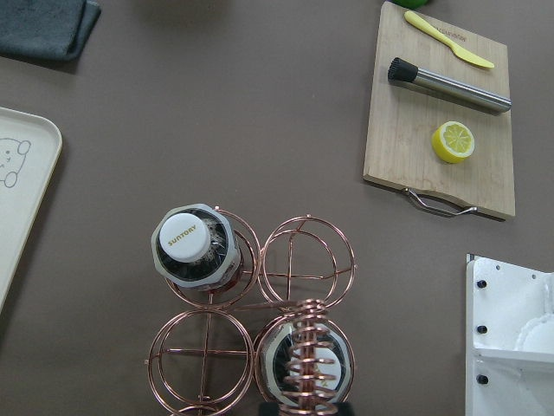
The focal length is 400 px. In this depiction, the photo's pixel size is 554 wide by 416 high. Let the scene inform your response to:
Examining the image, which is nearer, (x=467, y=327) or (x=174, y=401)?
(x=174, y=401)

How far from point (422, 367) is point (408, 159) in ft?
0.91

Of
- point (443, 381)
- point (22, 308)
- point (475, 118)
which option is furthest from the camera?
point (475, 118)

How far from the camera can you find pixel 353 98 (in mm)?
604

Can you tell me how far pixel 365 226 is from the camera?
540 millimetres

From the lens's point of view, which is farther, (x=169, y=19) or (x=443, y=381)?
(x=169, y=19)

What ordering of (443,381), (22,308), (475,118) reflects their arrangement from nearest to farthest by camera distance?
(22,308)
(443,381)
(475,118)

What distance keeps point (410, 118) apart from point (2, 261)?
1.820ft

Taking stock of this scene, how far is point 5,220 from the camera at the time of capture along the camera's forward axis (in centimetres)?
43.5

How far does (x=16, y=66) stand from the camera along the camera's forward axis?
0.49 metres

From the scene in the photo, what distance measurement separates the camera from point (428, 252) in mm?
551

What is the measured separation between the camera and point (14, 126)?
470mm

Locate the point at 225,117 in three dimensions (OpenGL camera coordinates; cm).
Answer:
(-7.0, 12.5, -54.3)

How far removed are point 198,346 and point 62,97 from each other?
344 millimetres

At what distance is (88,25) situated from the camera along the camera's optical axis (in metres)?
0.53

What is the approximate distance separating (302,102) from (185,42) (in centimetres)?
18.4

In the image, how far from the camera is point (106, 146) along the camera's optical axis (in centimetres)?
49.1

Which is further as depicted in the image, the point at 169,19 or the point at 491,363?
the point at 169,19

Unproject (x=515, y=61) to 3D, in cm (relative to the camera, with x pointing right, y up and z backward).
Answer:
(42.6, 26.6, -71.8)

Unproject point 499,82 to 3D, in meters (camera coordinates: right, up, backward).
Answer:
(0.371, 0.213, -0.670)

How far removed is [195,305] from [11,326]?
184 mm

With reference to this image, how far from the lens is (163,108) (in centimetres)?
52.5

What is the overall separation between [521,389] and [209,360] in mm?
389
